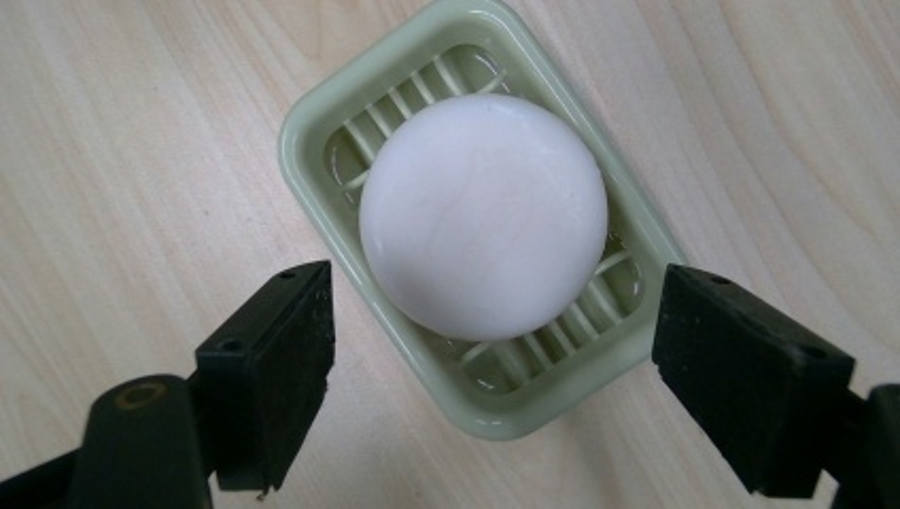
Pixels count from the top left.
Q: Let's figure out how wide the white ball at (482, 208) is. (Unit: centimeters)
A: Best guess: 6.2 centimeters.
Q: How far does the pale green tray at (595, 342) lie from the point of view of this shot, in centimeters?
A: Depth: 14.4 centimeters.
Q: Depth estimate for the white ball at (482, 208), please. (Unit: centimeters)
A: 11.4 centimeters from the camera.
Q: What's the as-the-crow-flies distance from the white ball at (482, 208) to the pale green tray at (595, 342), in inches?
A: Close to 2.4 inches.
